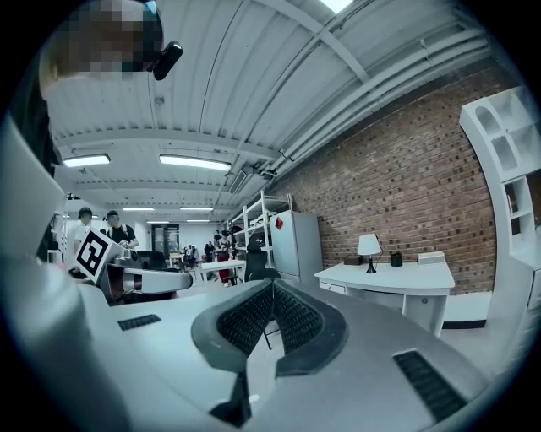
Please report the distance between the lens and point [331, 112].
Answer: I'd say 1.16 meters.
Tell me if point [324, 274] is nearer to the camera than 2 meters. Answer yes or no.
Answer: Yes.
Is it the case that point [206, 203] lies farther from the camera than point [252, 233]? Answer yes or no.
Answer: Yes.
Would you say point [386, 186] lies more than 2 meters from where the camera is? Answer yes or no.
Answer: No.
